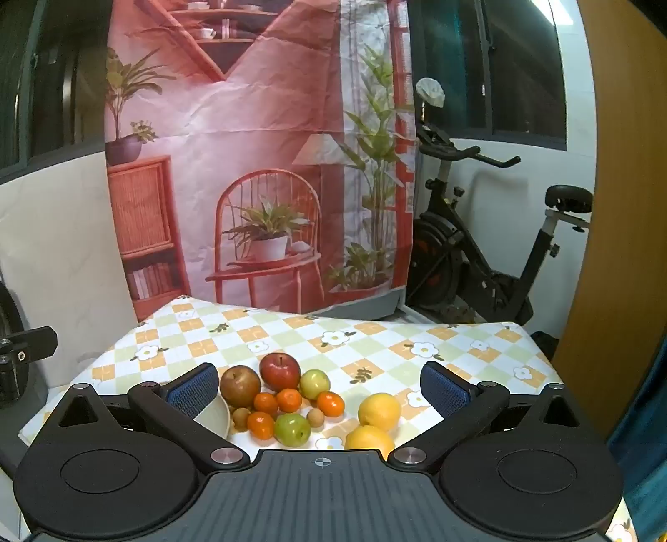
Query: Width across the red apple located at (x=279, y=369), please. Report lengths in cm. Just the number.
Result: 6.5
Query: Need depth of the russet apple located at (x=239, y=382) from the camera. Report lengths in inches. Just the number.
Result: 17.7
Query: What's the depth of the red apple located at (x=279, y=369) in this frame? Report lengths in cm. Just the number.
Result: 48.2
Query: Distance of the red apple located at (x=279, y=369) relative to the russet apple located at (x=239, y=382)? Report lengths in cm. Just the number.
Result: 6.7
